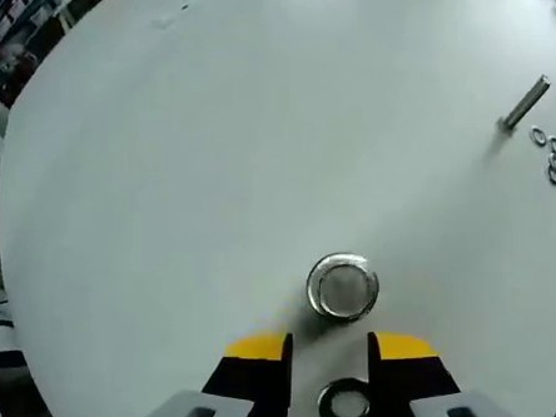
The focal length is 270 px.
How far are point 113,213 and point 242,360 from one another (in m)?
0.17

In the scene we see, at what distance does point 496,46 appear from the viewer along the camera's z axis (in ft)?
0.53

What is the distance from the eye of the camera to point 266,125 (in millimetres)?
177

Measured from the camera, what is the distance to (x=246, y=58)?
0.20m

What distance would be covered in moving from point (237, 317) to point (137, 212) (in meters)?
0.11

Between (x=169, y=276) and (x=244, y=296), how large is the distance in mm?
55

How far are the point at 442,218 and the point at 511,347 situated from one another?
0.329ft

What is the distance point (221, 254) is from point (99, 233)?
12.1 cm

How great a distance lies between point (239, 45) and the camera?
8.37 inches

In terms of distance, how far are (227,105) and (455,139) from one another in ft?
0.55

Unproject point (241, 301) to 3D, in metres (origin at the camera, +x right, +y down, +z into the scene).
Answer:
(-0.023, 0.053, 0.146)

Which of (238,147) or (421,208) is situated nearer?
(421,208)

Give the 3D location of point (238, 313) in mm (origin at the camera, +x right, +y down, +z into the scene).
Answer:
(-25, 60, 144)

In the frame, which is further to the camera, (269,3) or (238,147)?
(269,3)

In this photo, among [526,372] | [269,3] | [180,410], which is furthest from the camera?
[269,3]

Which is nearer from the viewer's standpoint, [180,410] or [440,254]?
[180,410]

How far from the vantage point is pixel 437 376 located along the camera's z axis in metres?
0.06

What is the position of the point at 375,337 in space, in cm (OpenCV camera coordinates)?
(3.7, 5.1, 9.1)

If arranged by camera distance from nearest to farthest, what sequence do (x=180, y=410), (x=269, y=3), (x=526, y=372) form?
(x=180, y=410)
(x=526, y=372)
(x=269, y=3)

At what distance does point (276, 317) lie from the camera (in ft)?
0.46

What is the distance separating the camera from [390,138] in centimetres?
15.5

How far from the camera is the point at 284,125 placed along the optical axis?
0.17 m

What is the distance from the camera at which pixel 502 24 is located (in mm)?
172
